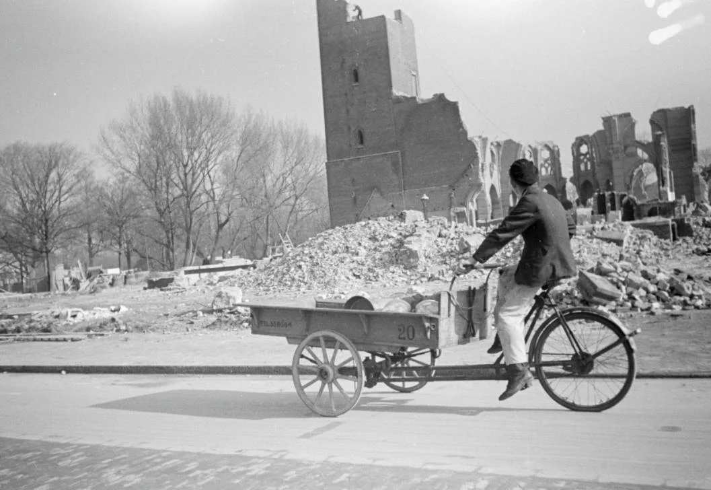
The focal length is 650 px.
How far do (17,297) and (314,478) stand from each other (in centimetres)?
4826

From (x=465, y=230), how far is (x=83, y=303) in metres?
18.3

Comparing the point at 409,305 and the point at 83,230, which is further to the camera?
the point at 83,230

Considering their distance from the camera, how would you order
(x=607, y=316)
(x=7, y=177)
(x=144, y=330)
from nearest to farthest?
(x=607, y=316) → (x=144, y=330) → (x=7, y=177)

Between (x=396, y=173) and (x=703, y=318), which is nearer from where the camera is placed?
(x=703, y=318)

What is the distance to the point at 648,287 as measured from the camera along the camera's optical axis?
11789mm

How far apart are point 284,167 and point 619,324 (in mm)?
54401

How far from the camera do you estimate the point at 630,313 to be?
10.6 m

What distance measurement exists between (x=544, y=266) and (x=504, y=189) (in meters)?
62.1

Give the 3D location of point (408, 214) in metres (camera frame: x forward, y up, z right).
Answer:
(33.47, 1.58, 2.74)

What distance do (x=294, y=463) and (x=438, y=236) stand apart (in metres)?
25.4

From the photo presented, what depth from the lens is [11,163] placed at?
45.1 meters

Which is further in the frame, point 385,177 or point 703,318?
point 385,177

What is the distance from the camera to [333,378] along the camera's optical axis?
548 cm

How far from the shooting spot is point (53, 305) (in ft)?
106

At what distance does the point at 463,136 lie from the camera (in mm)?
48469

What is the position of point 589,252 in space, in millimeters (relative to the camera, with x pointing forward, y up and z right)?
(22703, -247, 8190)

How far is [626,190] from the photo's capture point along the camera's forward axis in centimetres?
6138

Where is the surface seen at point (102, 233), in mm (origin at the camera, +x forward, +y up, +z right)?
(64625, 1105, -25189)

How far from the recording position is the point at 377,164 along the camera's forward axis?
51.9m

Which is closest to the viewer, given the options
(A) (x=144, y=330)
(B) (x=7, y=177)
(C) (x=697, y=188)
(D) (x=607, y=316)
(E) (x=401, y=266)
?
(D) (x=607, y=316)

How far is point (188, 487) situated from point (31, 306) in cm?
3263

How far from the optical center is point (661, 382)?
5.85 meters
